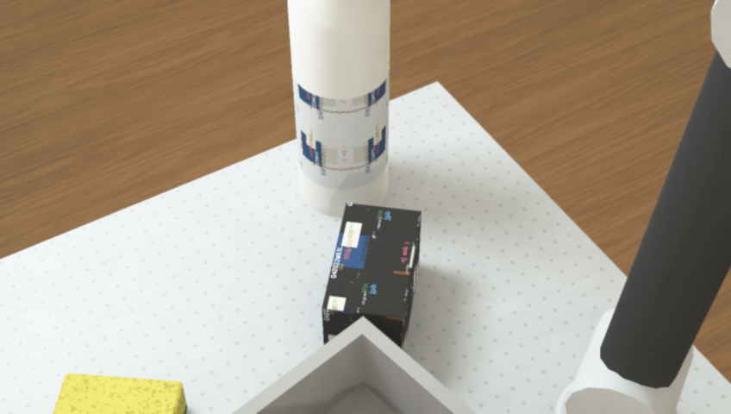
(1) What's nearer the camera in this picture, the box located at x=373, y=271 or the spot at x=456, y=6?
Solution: The box located at x=373, y=271
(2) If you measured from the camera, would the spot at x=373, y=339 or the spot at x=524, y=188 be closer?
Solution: The spot at x=373, y=339
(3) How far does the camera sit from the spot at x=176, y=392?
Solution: 37.8 in
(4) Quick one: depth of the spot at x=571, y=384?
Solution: 38.2 in
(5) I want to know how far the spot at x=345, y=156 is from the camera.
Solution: 42.5 in
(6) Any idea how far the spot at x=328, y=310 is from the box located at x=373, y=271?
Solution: 2.2 in
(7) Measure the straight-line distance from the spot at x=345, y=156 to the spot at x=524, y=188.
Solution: 7.9 in
